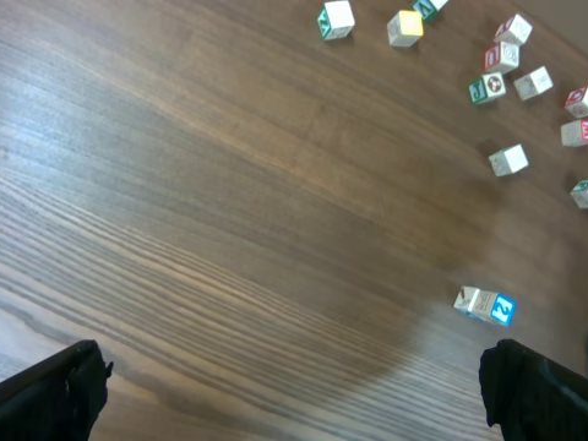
Need the closer of point [110, 125] and point [440, 228] to the camera.
Answer:
Point [110, 125] is nearer.
How far does the camera sit from point [154, 214]?
Answer:
411 mm from the camera.
Please identify which of point [26, 168] and point [467, 157] is nearest the camera.
Answer:
Point [26, 168], I think.
Guess how far point [485, 279] is from the lens.
Answer:
514 mm, roughly.
Can you estimate how far point [154, 214] is from point [467, 157]?
Answer:
Estimated: 397 mm.
Camera distance of point [331, 206]?
Answer:
Around 464 mm.
